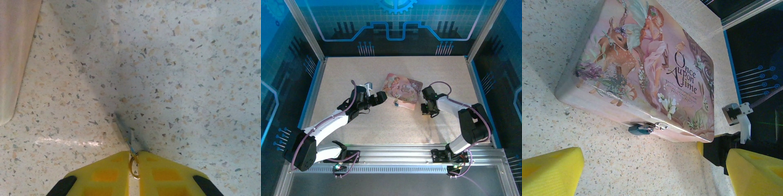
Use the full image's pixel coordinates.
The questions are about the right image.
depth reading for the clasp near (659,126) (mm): 208
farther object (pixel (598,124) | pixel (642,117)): pixel (598,124)
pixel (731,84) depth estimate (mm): 637
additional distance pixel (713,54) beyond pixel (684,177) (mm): 243
